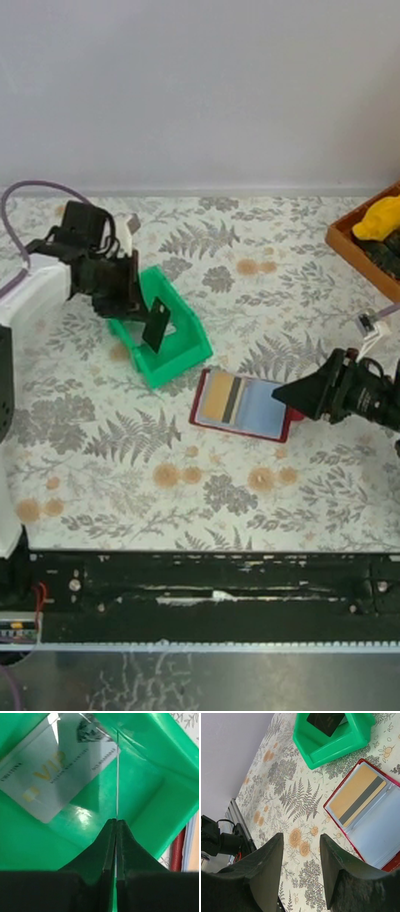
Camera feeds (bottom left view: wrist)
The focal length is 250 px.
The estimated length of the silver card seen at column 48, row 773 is 85 millimetres.
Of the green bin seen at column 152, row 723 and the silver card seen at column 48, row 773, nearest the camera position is the green bin.
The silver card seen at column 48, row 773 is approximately 58 millimetres in width.
